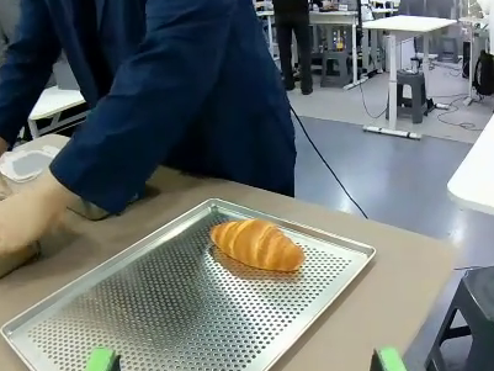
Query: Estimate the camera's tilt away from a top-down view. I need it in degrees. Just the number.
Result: 64
